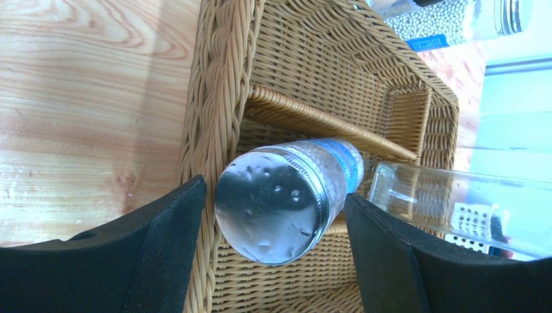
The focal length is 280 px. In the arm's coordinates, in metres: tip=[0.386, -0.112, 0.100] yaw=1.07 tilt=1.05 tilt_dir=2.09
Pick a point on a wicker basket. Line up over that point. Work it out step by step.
Wicker basket: pixel (305, 70)
Going straight down, the gripper lands at: (279, 194)
Gap right in the image ≈ 0.100 m
Gap up in the image ≈ 0.099 m
Image right, in the arm's axes = (cos(yaw), sin(yaw)) = (cos(1.07), sin(1.07)) = (0.480, 0.877)
Image up, in the arm's axes = (-sin(yaw), cos(yaw)) = (-0.877, 0.480)
Move = gap right × image right + gap up × image up = 0.100 × (0.480, 0.877) + 0.099 × (-0.877, 0.480) = (-0.039, 0.135) m
Goal = tip + move = (0.386, -0.112) + (-0.039, 0.135) = (0.347, 0.023) m
Distance to move = √((-0.039)² + 0.135²) = 0.141 m
Lined up before moving (within 0.02 m)? 0.141 ≥ 0.02, so no
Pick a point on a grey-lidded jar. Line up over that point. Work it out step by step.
Grey-lidded jar: pixel (286, 182)
Going straight down, the gripper lands at: (279, 194)
Gap right in the image ≈ -0.012 m, ignoring height (the point only appears right of the landing spot because of the viewpoint)
Gap up in the image ≈ 0.009 m
Image right, in the arm's axes = (cos(yaw), sin(yaw)) = (cos(1.07), sin(1.07)) = (0.480, 0.877)
Image up, in the arm's axes = (-sin(yaw), cos(yaw)) = (-0.877, 0.480)
Move = gap right × image right + gap up × image up = -0.012 × (0.480, 0.877) + 0.009 × (-0.877, 0.480) = (-0.014, -0.006) m
Goal = tip + move = (0.386, -0.112) + (-0.014, -0.006) = (0.372, -0.118) m
Distance to move = √((-0.014)² + (-0.006)²) = 0.015 m
Lined up before moving (within 0.02 m)? 0.015 < 0.02, so yes
